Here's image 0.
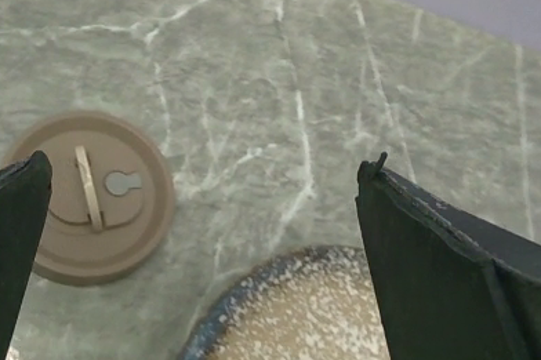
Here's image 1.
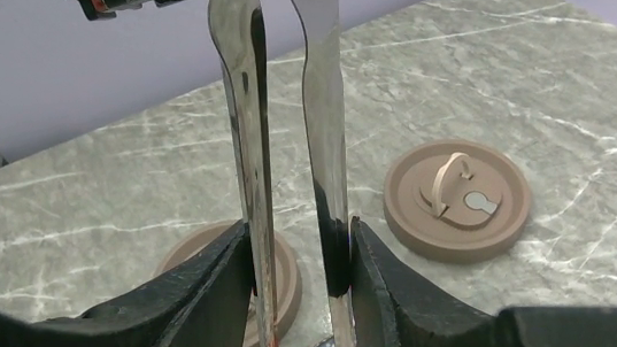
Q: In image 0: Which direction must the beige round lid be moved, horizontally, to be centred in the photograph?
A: right
